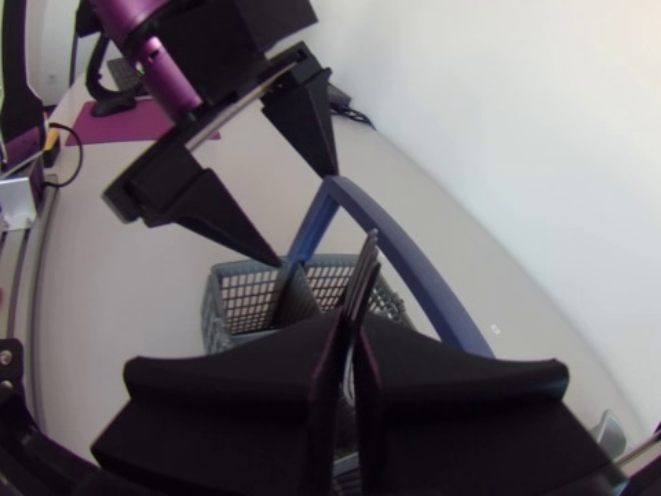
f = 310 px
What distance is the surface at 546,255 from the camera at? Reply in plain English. The surface at 546,255 sits 61.0 centimeters from the camera.
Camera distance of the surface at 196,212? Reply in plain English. The camera's distance to the surface at 196,212 comes out to 12.9 centimeters.
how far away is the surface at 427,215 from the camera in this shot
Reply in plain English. Seen from the camera, the surface at 427,215 lies at a depth of 67.2 centimeters.
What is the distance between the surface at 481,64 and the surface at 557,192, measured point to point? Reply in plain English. The actual distance between the surface at 481,64 and the surface at 557,192 is close to 39.5 centimeters.
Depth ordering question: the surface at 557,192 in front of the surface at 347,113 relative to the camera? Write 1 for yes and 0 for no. 1
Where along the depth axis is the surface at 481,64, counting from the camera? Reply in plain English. Looking through the camera, the surface at 481,64 is about 65.8 centimeters away.
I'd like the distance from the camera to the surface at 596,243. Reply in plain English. Looking through the camera, the surface at 596,243 is about 49.9 centimeters away.
